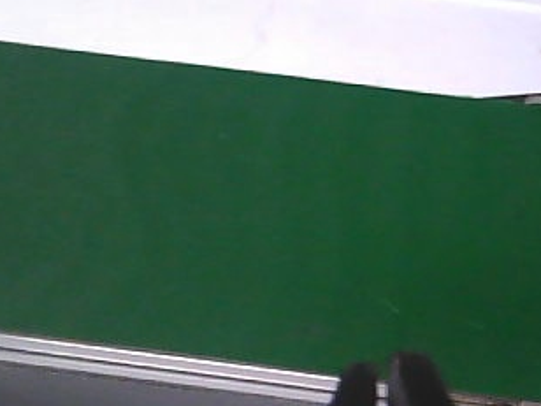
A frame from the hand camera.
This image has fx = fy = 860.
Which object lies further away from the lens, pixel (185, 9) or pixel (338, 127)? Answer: Pixel (185, 9)
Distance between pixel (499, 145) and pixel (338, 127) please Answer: Approximately 72 mm
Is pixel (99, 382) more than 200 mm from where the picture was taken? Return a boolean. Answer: True
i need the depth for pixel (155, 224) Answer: Approximately 353 mm
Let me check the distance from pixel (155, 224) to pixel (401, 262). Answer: Approximately 99 mm
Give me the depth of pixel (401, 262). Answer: Approximately 335 mm
